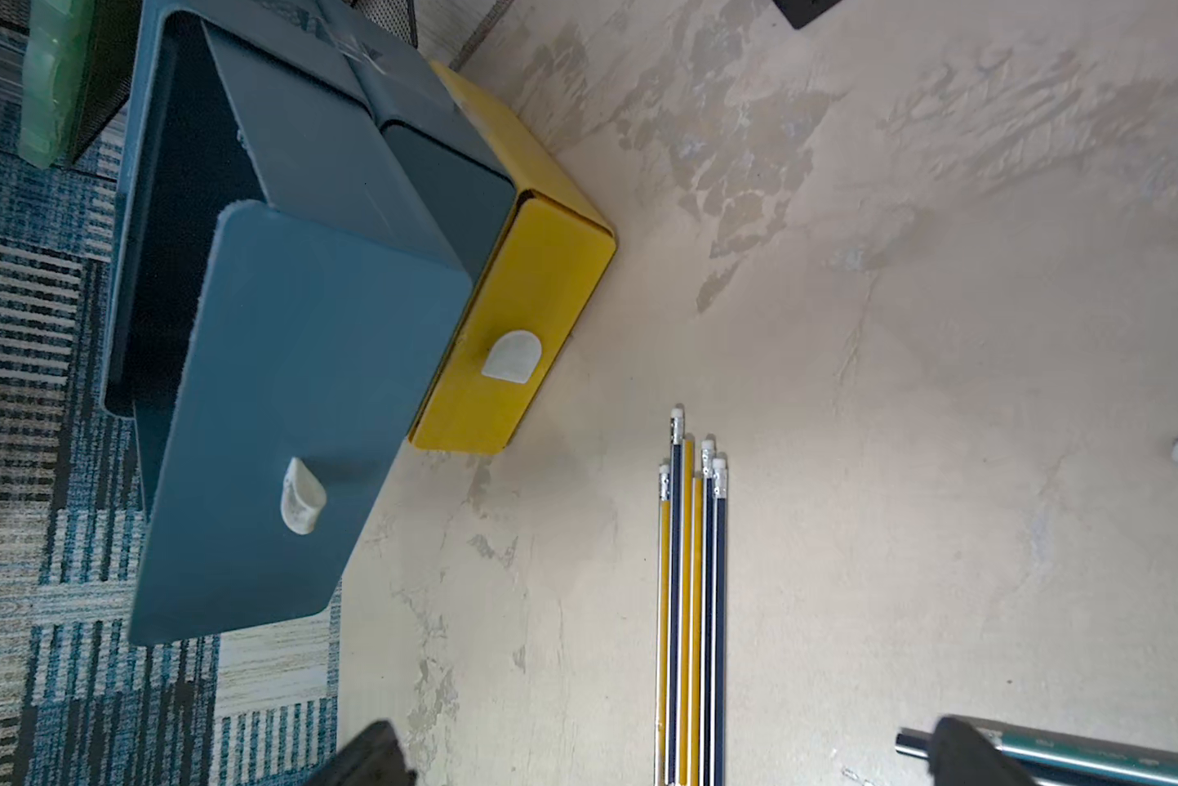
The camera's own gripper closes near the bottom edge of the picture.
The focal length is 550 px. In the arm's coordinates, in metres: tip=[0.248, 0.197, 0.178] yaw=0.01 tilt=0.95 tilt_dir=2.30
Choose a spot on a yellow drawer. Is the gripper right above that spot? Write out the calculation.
Yellow drawer: pixel (553, 256)
Spot straight below the gripper: (953, 650)
Offset right in the image ≈ -0.194 m
Offset up in the image ≈ 0.201 m
Image right, in the arm's axes = (cos(yaw), sin(yaw)) = (cos(0.01), sin(0.01)) = (1.000, 0.010)
Image up, in the arm's axes = (-sin(yaw), cos(yaw)) = (-0.010, 1.000)
Move = offset right × image right + offset up × image up = -0.194 × (1.000, 0.010) + 0.201 × (-0.010, 1.000) = (-0.196, 0.199) m
Goal = tip + move = (0.248, 0.197) + (-0.196, 0.199) = (0.052, 0.396) m
Length of the move = √((-0.196)² + 0.199²) = 0.279 m
Lined up (within 0.02 m)? 0.279 ≥ 0.02, so no
